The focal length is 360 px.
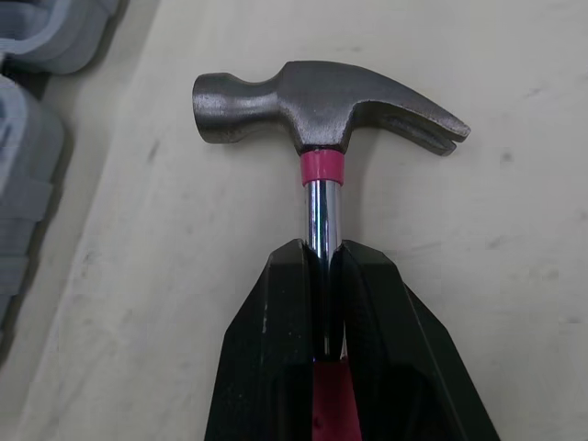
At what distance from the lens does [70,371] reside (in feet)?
0.37

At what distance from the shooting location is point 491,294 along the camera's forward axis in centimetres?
9.7

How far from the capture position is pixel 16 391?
11.5 centimetres

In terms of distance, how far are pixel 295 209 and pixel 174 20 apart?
82 millimetres

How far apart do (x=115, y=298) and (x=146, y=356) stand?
0.02m

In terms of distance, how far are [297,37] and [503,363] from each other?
0.12 m

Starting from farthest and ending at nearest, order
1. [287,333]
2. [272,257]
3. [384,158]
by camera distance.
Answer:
[384,158] → [272,257] → [287,333]

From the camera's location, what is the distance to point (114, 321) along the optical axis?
11.3 cm

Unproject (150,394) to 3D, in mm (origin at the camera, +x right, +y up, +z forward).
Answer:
(-43, -52, 108)

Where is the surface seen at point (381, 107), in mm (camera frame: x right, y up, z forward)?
(25, 32, 99)

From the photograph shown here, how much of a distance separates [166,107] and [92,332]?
0.254 ft

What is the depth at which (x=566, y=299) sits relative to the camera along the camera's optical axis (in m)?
0.09

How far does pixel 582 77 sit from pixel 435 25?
0.04 meters

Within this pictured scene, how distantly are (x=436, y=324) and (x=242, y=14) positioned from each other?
116 millimetres

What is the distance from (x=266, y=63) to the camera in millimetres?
119

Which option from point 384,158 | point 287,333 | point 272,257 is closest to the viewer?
point 287,333

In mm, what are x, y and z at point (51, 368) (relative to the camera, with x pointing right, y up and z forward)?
(-77, -47, 114)

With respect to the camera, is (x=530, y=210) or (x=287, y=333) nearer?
(x=287, y=333)

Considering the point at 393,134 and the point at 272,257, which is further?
the point at 393,134

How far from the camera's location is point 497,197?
101 millimetres

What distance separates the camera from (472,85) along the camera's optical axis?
107 mm

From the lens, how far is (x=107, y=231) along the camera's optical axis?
0.12 m
